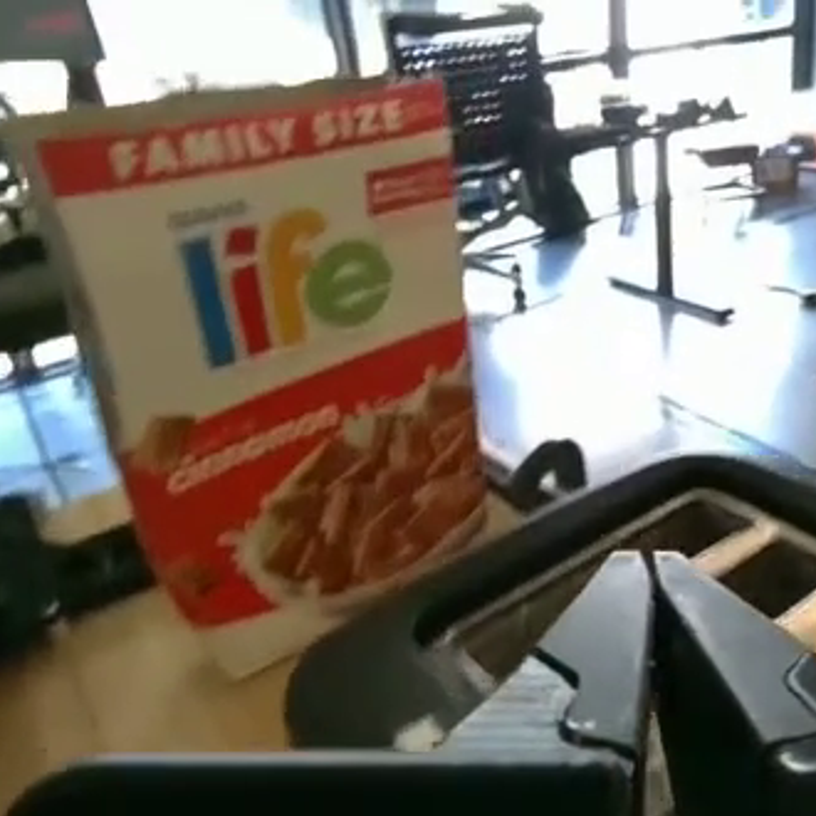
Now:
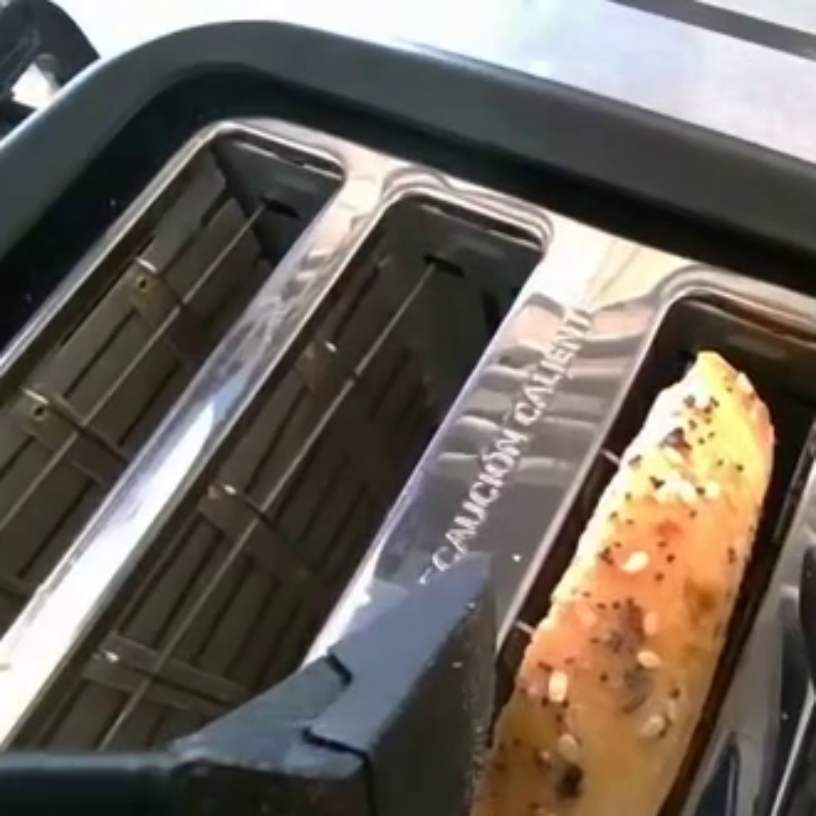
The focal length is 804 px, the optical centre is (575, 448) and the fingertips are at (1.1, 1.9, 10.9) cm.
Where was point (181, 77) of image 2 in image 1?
[684, 471]
